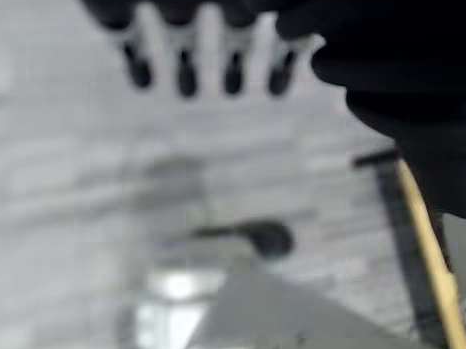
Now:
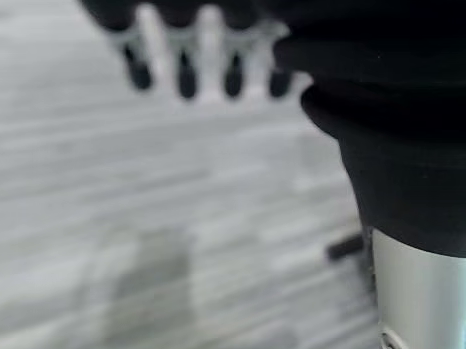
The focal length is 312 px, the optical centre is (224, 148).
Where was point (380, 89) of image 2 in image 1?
on the gripper
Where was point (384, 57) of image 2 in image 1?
on the gripper
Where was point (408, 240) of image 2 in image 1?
on the gripper
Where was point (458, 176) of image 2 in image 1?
on the gripper
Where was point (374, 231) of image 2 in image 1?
on the gripper
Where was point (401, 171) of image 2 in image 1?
on the gripper
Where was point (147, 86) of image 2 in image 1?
on the gripper
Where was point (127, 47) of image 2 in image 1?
on the gripper
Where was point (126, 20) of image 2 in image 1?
on the gripper
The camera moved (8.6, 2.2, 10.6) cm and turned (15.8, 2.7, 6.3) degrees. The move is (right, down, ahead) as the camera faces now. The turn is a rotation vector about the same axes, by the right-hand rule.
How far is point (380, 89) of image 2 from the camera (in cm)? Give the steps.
Match in image 1: it moves with the camera, so can't triangulate
Depth by eye ≈ 6.5 cm
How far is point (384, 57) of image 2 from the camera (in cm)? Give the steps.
Match in image 1: it moves with the camera, so can't triangulate
Depth by eye ≈ 5.4 cm
